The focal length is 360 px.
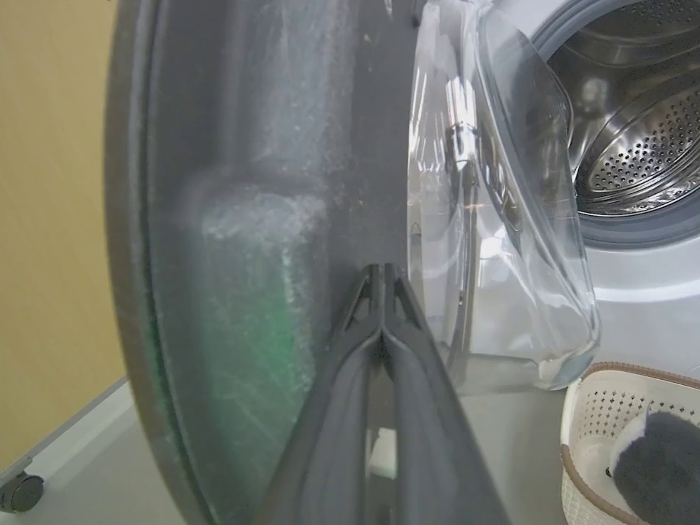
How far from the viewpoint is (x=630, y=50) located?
0.59 meters

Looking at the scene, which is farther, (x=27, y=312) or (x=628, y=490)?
(x=27, y=312)

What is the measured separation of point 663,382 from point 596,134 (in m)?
0.52

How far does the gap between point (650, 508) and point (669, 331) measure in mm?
242

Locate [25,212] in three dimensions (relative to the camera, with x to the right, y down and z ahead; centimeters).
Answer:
(-51.5, -8.0, 59.8)

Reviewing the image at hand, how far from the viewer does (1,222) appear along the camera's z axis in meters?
0.57

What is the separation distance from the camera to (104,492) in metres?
0.66

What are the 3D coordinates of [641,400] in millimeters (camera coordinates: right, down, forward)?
(431, 208, 479)

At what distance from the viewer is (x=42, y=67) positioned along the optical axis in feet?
1.86

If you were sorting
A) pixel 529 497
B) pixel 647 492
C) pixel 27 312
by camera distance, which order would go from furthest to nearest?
pixel 27 312 → pixel 529 497 → pixel 647 492

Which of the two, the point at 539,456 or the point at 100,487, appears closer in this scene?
the point at 539,456

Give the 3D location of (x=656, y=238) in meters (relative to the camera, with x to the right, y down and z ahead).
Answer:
(0.420, -0.032, 0.437)

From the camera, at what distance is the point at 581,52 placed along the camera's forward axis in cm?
63.3

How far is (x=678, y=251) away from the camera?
16.97 inches

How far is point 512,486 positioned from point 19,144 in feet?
3.02

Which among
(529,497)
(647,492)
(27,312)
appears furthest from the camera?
(27,312)

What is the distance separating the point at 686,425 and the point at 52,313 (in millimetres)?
997

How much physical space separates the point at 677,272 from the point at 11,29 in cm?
102.1

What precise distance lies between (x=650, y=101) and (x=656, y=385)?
0.56 metres

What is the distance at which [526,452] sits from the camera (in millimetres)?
556

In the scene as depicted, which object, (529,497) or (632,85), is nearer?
(529,497)

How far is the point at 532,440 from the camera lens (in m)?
0.57

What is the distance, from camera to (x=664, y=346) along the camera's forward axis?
48.8cm
